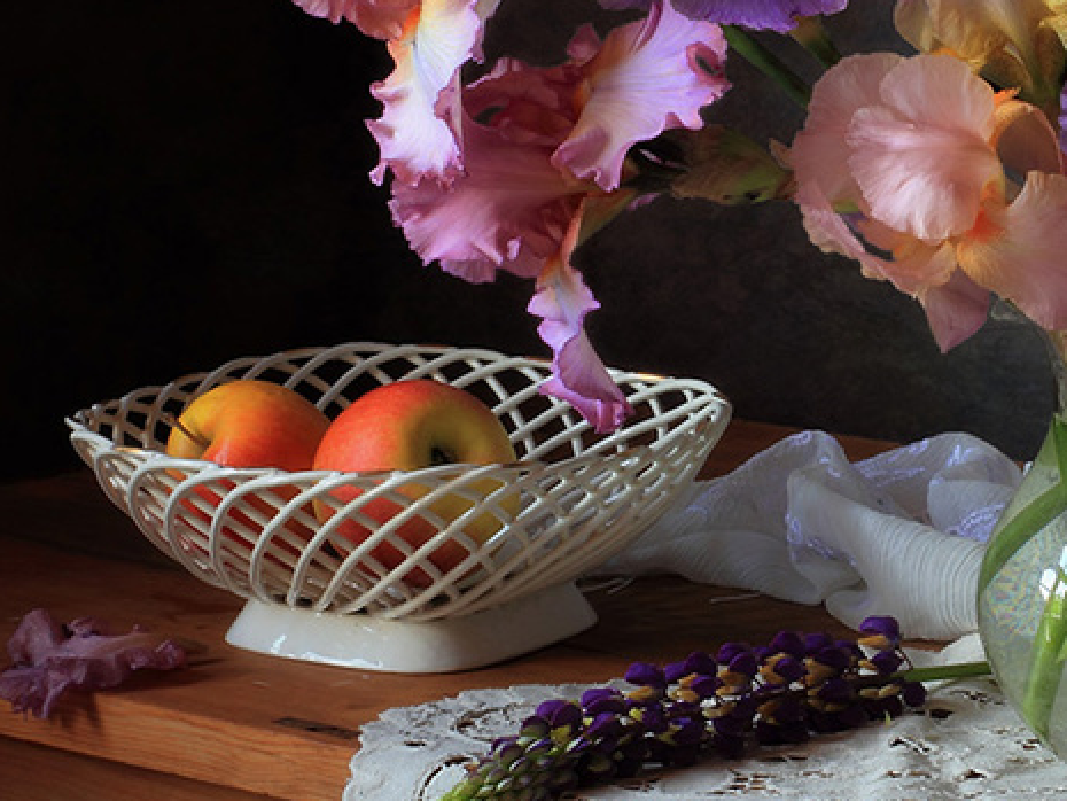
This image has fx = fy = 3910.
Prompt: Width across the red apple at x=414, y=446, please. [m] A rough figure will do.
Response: Approximately 0.07 meters.

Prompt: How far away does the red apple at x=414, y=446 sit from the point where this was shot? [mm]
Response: Approximately 1479 millimeters.

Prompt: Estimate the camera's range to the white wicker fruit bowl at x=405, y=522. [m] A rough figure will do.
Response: Approximately 1.43 meters.

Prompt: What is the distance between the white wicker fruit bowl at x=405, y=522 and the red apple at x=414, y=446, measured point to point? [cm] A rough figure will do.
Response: Approximately 6 centimeters.

